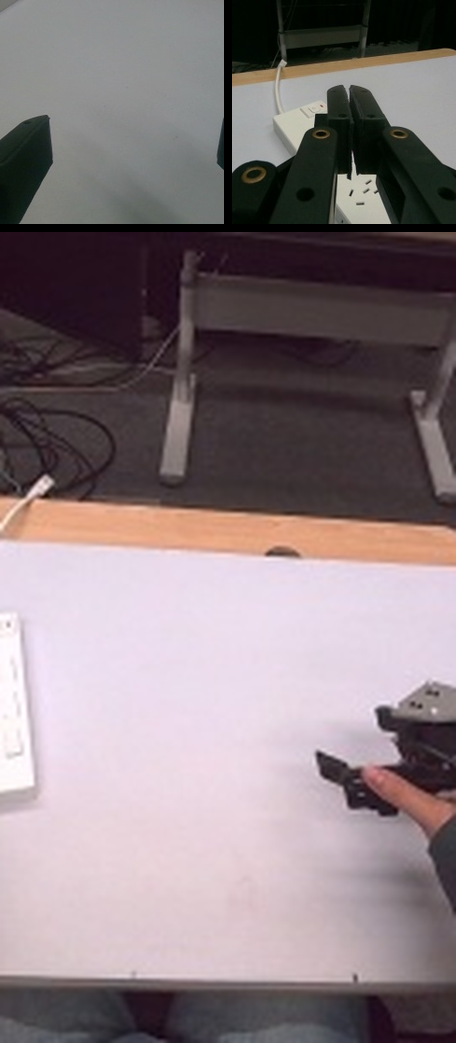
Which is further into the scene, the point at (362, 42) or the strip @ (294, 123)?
point at (362, 42)

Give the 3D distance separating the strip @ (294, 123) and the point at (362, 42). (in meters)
1.726

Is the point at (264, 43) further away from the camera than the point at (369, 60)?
Yes.

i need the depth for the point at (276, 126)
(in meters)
0.288

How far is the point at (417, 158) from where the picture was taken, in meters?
0.066

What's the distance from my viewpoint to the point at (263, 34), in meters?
1.811

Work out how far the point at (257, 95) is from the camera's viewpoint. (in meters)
0.381

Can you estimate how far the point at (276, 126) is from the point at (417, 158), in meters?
0.253

